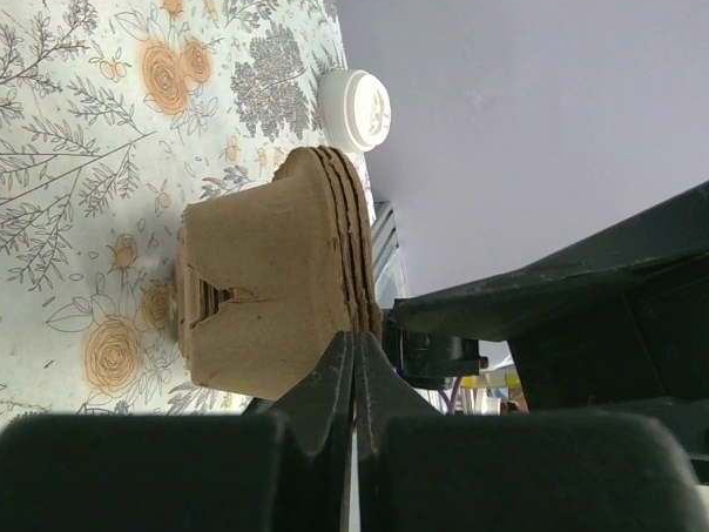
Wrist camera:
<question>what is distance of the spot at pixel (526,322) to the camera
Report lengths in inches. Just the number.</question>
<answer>7.3</answer>
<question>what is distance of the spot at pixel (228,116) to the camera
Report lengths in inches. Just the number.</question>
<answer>15.1</answer>
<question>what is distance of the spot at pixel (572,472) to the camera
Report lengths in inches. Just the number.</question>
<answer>1.2</answer>
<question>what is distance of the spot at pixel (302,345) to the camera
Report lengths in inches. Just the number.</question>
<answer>6.6</answer>
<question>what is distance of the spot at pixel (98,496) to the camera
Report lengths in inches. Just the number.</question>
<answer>1.2</answer>
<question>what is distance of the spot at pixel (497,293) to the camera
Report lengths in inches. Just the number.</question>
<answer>6.1</answer>
